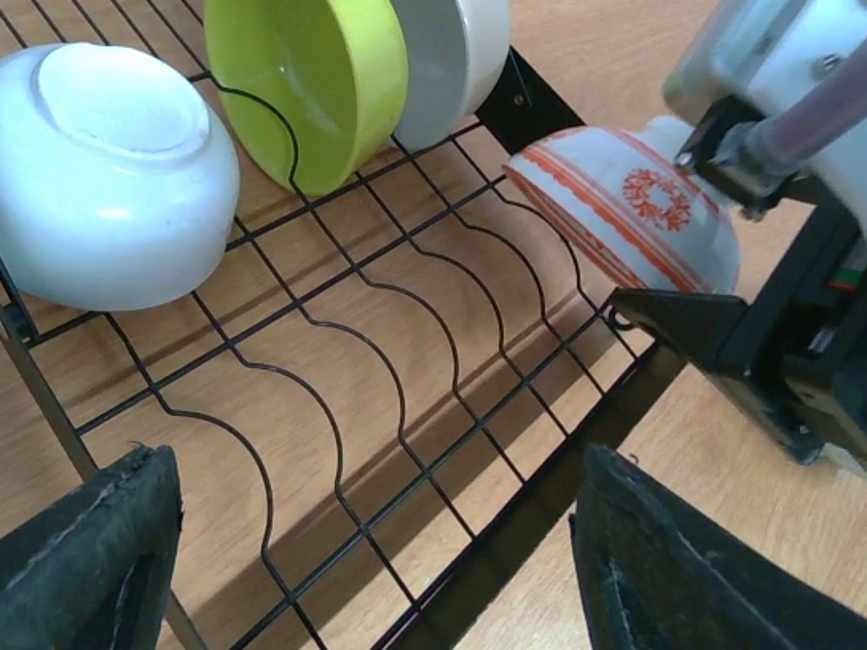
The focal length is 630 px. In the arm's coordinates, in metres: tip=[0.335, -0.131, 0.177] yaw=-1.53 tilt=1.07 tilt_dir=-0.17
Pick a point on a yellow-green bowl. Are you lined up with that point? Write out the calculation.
Yellow-green bowl: at (302, 27)
Going straight down, the gripper lands at: (213, 587)
Error right in the image ≈ -0.002 m
Error up in the image ≈ 0.236 m
Image right, in the arm's axes = (cos(yaw), sin(yaw)) = (cos(-1.53), sin(-1.53)) = (0.041, -0.999)
Image up, in the arm's axes = (-sin(yaw), cos(yaw)) = (0.999, 0.041)
Move = error right × image right + error up × image up = -0.002 × (0.041, -0.999) + 0.236 × (0.999, 0.041) = (0.236, 0.012) m
Goal = tip + move = (0.335, -0.131) + (0.236, 0.012) = (0.571, -0.119) m
Length of the move = √(0.236² + 0.012²) = 0.236 m
Lined up (within 0.02 m)? 0.236 ≥ 0.02, so no
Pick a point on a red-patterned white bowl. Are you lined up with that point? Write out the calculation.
Red-patterned white bowl: at (652, 227)
Going straight down, the gripper lands at: (213, 587)
Error right in the image ≈ 0.118 m
Error up in the image ≈ 0.107 m
Image right, in the arm's axes = (cos(yaw), sin(yaw)) = (cos(-1.53), sin(-1.53)) = (0.041, -0.999)
Image up, in the arm's axes = (-sin(yaw), cos(yaw)) = (0.999, 0.041)
Move = error right × image right + error up × image up = 0.118 × (0.041, -0.999) + 0.107 × (0.999, 0.041) = (0.112, -0.113) m
Goal = tip + move = (0.335, -0.131) + (0.112, -0.113) = (0.447, -0.244) m
Length of the move = √(0.112² + (-0.113)²) = 0.159 m
Lined up (within 0.02 m)? 0.159 ≥ 0.02, so no
